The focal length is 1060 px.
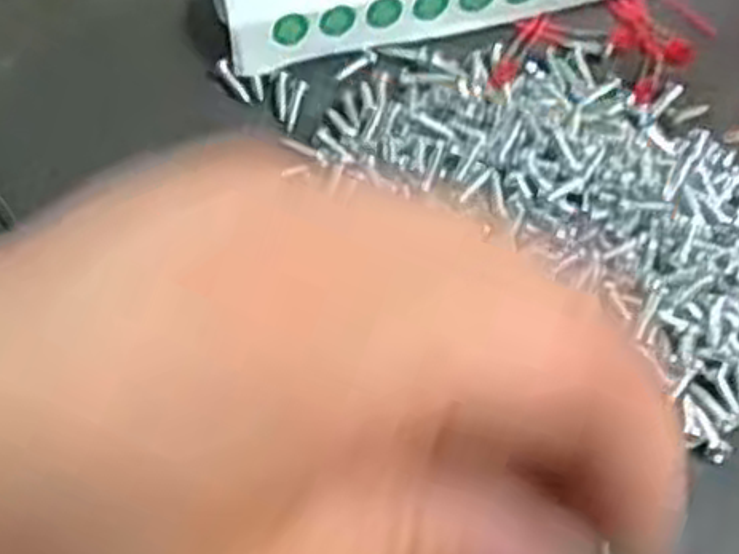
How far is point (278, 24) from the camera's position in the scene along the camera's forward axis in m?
0.289

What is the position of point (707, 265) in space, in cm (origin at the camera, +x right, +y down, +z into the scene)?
(7.9, -0.2, 27.6)

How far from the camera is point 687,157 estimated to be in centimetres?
28.9

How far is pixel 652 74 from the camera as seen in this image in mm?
318

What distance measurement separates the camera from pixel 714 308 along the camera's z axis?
0.272 meters

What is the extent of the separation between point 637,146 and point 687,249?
3.0 centimetres

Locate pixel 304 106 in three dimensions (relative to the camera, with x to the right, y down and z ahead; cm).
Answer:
(-2.0, -4.6, 29.6)

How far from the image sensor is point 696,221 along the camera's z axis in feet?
0.912

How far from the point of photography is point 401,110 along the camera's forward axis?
0.290 metres

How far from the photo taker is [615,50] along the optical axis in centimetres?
32.0

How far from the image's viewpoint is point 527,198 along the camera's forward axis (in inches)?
10.89

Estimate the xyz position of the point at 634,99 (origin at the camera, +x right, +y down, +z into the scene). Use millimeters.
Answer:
(69, -47, 308)

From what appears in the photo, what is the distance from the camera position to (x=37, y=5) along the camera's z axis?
30.3 centimetres
